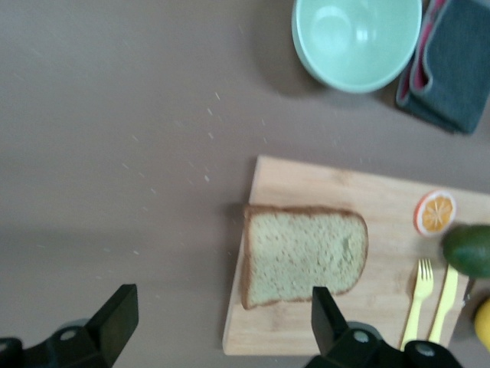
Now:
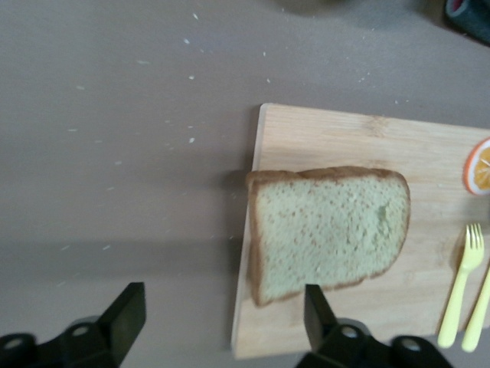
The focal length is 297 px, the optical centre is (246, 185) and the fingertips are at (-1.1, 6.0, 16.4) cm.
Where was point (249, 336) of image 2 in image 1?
[237, 335]
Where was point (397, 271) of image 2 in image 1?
[361, 292]
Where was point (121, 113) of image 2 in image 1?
[159, 157]
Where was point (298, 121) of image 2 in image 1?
[284, 170]
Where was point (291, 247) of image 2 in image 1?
[273, 263]
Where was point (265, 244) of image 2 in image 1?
[254, 259]
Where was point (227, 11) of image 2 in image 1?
[238, 93]
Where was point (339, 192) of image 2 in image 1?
[312, 224]
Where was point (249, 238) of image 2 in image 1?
[242, 255]
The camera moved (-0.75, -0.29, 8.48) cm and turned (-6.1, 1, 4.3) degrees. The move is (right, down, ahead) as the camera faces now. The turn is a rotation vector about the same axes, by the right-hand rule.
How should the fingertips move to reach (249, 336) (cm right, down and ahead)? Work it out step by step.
Same point in image 1: (237, 335)
Lens distortion: small
With the camera's turn undone = (237, 335) rotated by (6.1, -1, -4.3) degrees = (242, 298)
Parallax in y = 298 - 336 = -38 px
Pixels from centre = 298 - 185 = 113 px
Depth = (focal length * move down - pixels from centre * move ahead) / parallax = (297 * (-0.29) - 113 * 8.48) / (-38) = (-86.13 - 958.24) / (-38) = -1044.37 / (-38) = 27.5 cm
Right of the camera = (x - centre x) * depth / focal length = (249 - 246) * 27.5 / 297 = 0.3 cm
Down from the camera = (y - centre y) * depth / focal length = (336 - 185) * 27.5 / 297 = 14.0 cm
From the fingertips = (right, down, depth) - fingertips = (0.3, 14.0, 27.5) - (-1.1, 6.0, 16.4) = (1.4, 8.0, 11.1) cm
If I closed now, would that point be between the fingertips? no
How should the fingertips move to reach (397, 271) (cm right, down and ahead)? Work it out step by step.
Same point in image 1: (361, 292)
Lens distortion: small
With the camera's turn undone = (361, 292) rotated by (6.1, -1, -4.3) degrees = (358, 249)
Parallax in x = 358 - 397 = -39 px
Pixels from centre = 358 - 246 = 112 px
Depth = (focal length * move right - pixels from centre * move ahead) / parallax = (297 * (-0.75) - 112 * 8.48) / (-39) = (-222.75 - 949.76) / (-39) = -1172.51 / (-39) = 30.1 cm
Right of the camera = (x - centre x) * depth / focal length = (397 - 246) * 30.1 / 297 = 15.3 cm
Down from the camera = (y - centre y) * depth / focal length = (271 - 185) * 30.1 / 297 = 8.7 cm
From the fingertips = (right, down, depth) - fingertips = (15.3, 8.7, 30.1) - (-1.1, 6.0, 16.4) = (16.4, 2.7, 13.7) cm
If I closed now, would that point be between the fingertips? no
